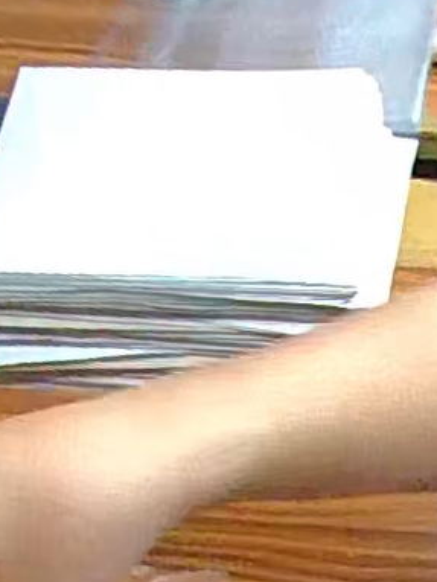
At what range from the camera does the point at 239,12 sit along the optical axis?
95.6 centimetres

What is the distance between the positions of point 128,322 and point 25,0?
0.478 meters

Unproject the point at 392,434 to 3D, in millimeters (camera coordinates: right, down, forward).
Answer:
(63, 53, 328)

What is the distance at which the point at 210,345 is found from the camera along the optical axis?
60.4 centimetres

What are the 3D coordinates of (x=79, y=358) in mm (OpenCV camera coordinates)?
(-90, 46, 624)

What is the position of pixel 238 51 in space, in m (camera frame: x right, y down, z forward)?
(0.024, -0.246, 0.995)

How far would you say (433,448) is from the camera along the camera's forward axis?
0.332 metres

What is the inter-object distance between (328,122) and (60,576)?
1.596 ft

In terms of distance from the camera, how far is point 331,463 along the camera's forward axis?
324mm

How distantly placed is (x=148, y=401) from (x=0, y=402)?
38.6cm

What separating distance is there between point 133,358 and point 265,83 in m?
0.223

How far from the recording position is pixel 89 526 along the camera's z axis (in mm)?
277

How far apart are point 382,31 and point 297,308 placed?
49.3 cm

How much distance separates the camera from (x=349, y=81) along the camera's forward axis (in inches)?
26.98

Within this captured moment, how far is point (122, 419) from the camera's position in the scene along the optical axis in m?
0.290

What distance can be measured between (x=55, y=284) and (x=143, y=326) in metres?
0.060

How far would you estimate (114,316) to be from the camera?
598 mm

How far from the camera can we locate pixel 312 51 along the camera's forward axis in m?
0.993
